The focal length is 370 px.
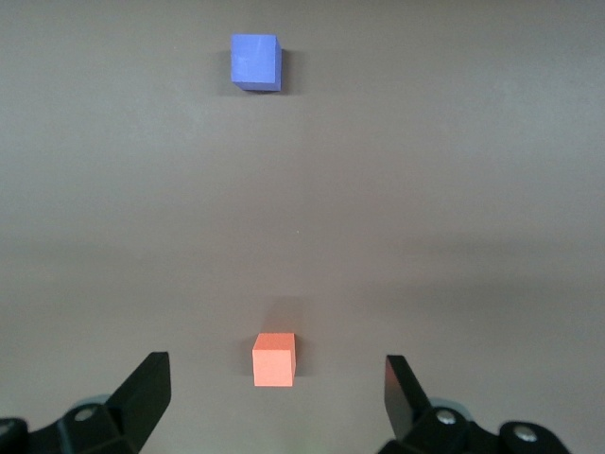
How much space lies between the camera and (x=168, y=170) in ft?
1.902

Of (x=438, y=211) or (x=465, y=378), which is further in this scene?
(x=465, y=378)

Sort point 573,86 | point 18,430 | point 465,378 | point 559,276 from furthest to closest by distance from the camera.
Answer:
1. point 465,378
2. point 559,276
3. point 573,86
4. point 18,430

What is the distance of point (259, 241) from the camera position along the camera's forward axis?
0.594 meters

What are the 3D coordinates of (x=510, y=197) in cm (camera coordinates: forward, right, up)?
(56.1, 31.8, 4.8)

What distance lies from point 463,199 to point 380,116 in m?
0.181

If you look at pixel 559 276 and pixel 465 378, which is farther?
pixel 465 378

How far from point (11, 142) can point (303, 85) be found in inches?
18.81

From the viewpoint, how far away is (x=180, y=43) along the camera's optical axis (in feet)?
1.781

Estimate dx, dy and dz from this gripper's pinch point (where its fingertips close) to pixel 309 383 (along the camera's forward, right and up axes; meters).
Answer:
(0.474, 0.019, -0.211)

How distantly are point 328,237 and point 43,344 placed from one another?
1.787ft

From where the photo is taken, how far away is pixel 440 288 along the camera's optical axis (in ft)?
1.946

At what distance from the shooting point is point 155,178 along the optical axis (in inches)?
22.96

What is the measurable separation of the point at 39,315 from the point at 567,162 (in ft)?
2.972

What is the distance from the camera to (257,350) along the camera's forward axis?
1.868 ft

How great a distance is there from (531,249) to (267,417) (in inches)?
20.90

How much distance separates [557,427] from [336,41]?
2.427 feet

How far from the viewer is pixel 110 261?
61.4 cm

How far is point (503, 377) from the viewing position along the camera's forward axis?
2.023ft

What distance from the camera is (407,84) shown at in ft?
1.765

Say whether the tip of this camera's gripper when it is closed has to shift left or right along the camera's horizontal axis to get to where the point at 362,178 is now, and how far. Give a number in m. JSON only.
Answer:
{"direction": "right", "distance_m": 0.100}

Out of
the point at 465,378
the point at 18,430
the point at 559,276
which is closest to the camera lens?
the point at 18,430

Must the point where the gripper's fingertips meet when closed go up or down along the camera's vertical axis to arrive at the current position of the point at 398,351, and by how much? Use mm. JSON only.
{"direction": "down", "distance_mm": 148}

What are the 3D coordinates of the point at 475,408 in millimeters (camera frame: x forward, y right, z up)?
(630, 297, -312)

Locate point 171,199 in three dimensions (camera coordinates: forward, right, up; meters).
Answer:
(0.588, -0.215, 0.047)

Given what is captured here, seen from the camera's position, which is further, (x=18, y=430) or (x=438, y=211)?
(x=438, y=211)

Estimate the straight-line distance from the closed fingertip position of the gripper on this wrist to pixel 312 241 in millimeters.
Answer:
428
